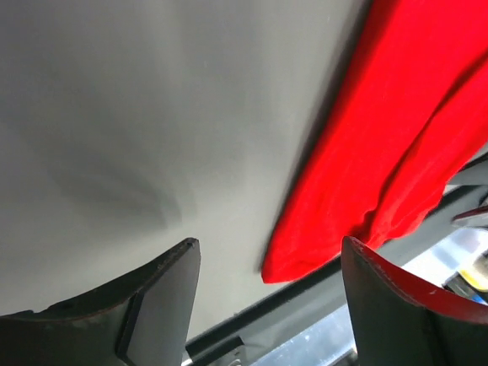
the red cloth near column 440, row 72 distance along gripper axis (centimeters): 9.4
